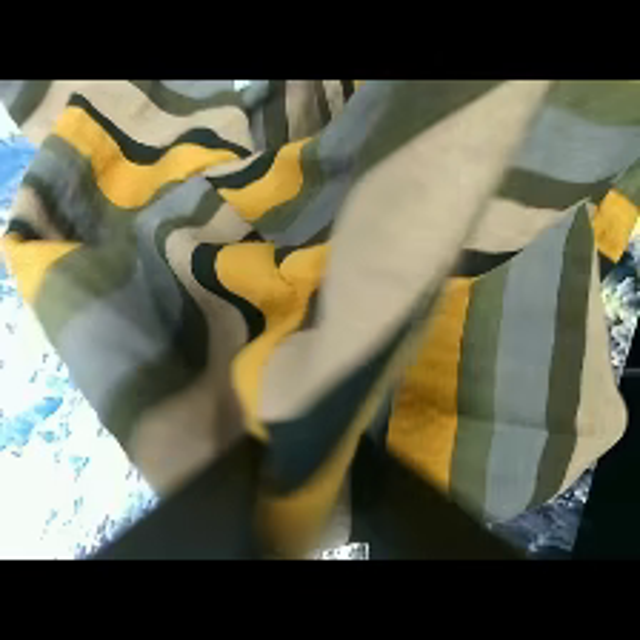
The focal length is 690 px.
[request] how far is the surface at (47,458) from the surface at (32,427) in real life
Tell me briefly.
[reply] About 0.7 inches.
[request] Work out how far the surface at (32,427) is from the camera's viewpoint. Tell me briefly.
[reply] Its depth is about 14.7 inches.
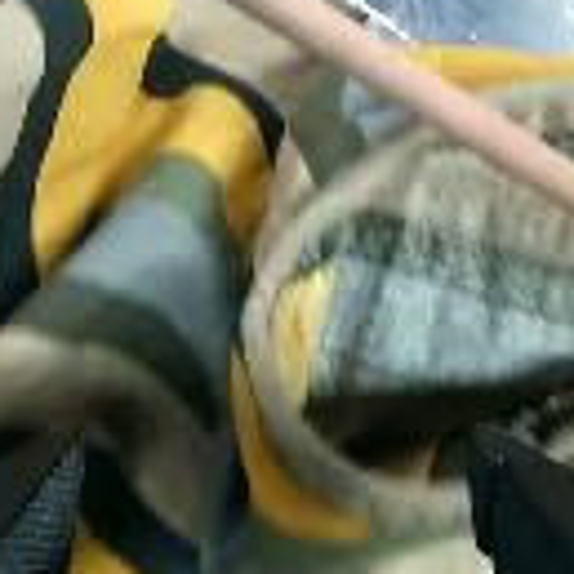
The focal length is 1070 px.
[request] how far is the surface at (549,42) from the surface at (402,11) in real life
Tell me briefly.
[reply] About 4.6 inches.
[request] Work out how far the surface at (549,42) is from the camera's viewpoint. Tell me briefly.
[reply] Its depth is about 21.2 inches.
